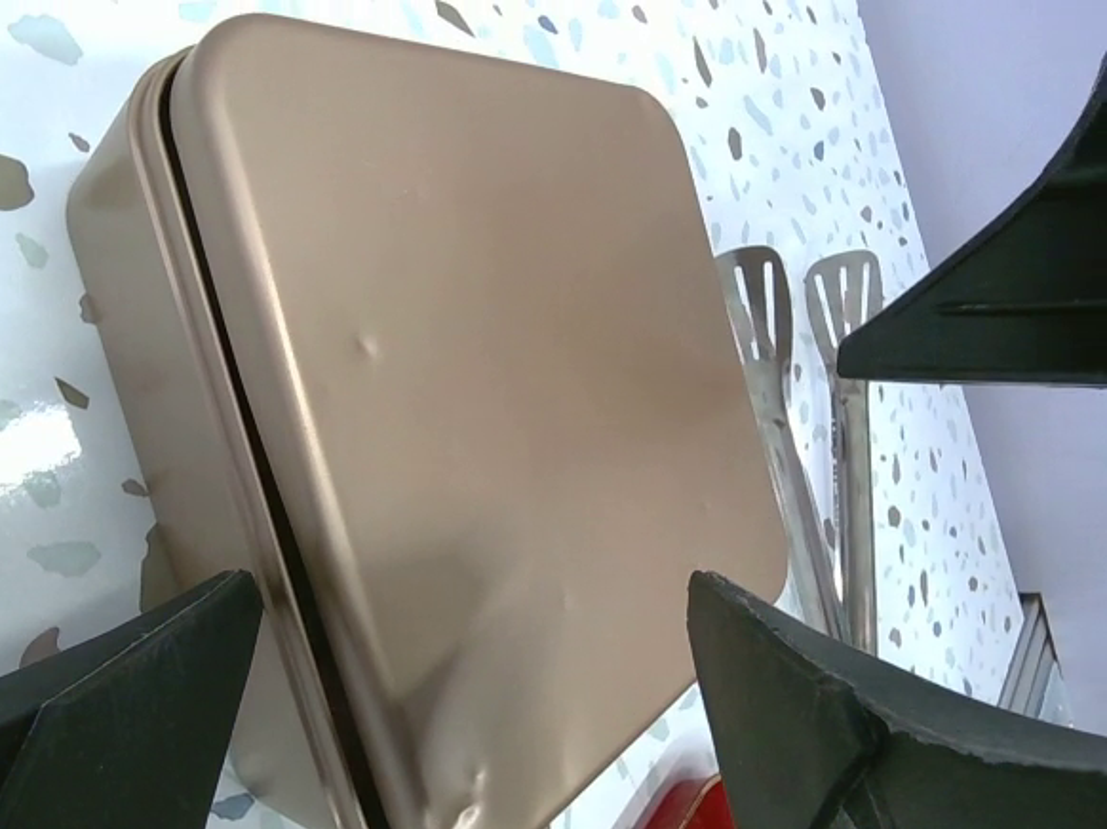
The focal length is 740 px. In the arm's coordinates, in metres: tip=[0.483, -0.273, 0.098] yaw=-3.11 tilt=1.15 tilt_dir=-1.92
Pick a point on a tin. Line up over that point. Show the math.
Tin: pixel (461, 381)
Spot straight below the gripper: (444, 585)
Gap right in the image ≈ 0.004 m
Gap up in the image ≈ 0.045 m
Image right, in the arm's axes = (cos(yaw), sin(yaw)) = (cos(-3.11), sin(-3.11)) = (-1.000, -0.032)
Image up, in the arm's axes = (-sin(yaw), cos(yaw)) = (0.032, -1.000)
Move = gap right · image right + gap up · image up = 0.004 · (-1.000, -0.032) + 0.045 · (0.032, -1.000) = (-0.003, -0.045) m
Goal = tip + move = (0.483, -0.273) + (-0.003, -0.045) = (0.480, -0.318) m
Length of the move = √((-0.003)² + (-0.045)²) = 0.045 m
Lined up to begin with (within 0.02 m)? 0.045 ≥ 0.02, so no
